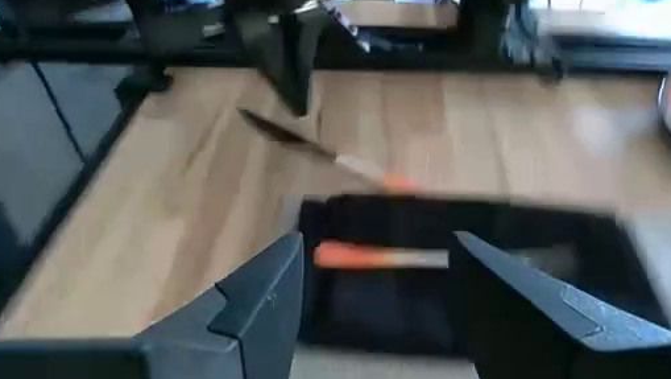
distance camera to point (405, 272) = 29 cm
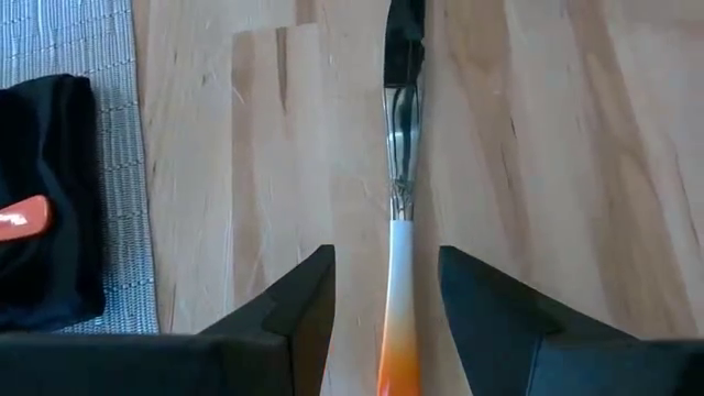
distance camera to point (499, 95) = 16 cm
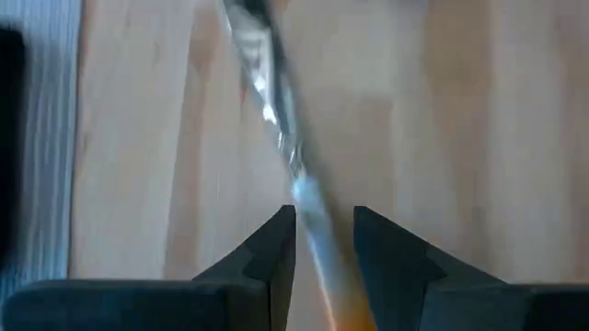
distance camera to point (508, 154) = 12 cm
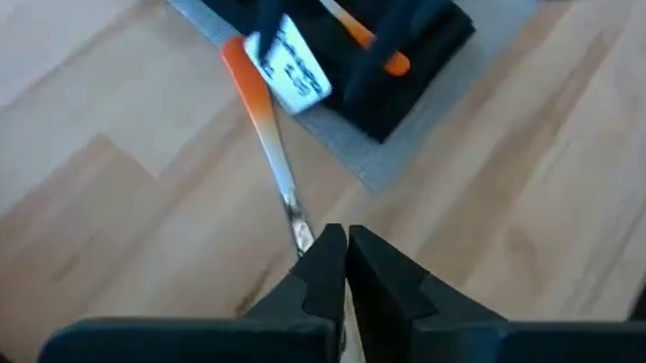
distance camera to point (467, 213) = 24 cm
